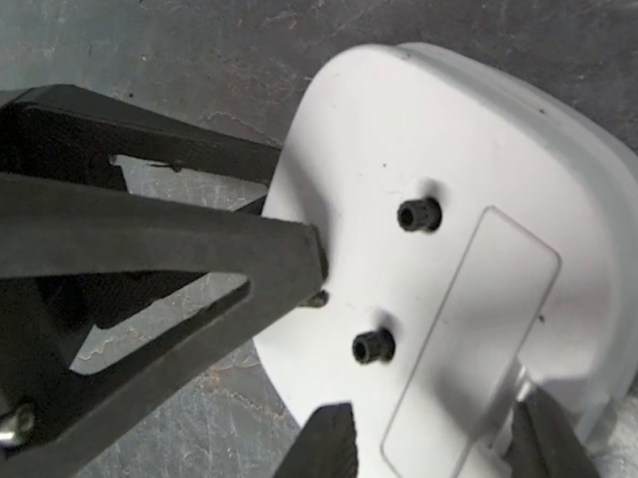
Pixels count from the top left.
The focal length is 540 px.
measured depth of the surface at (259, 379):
22.4 cm
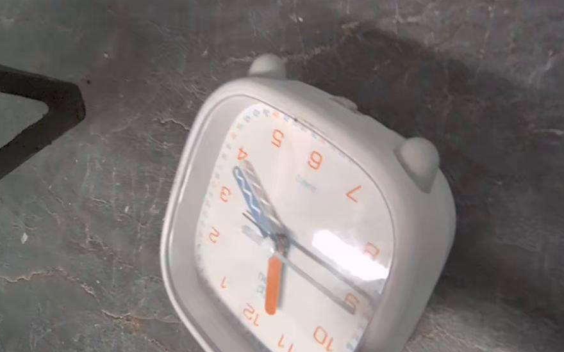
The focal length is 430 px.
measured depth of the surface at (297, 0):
18.3 cm
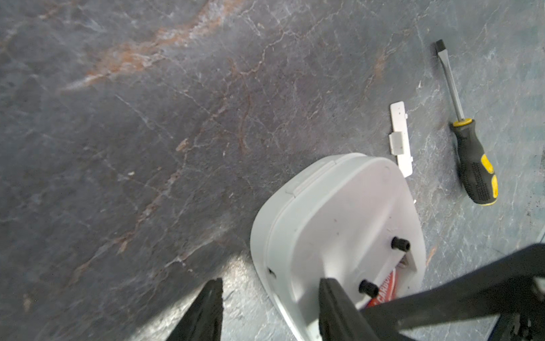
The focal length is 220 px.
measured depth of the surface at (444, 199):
22.7 cm
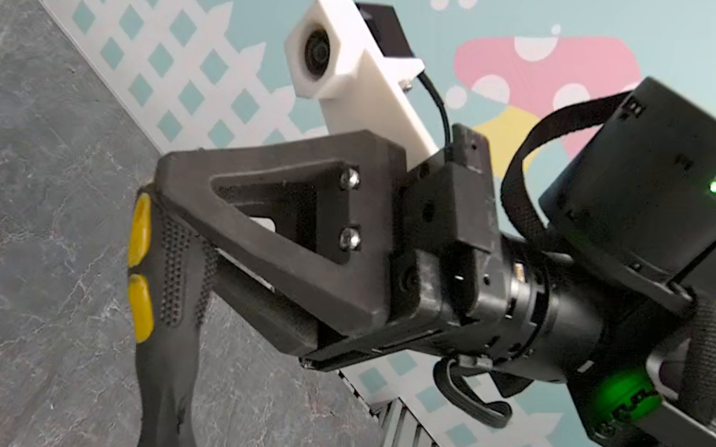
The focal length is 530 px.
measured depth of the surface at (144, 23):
65.9 cm
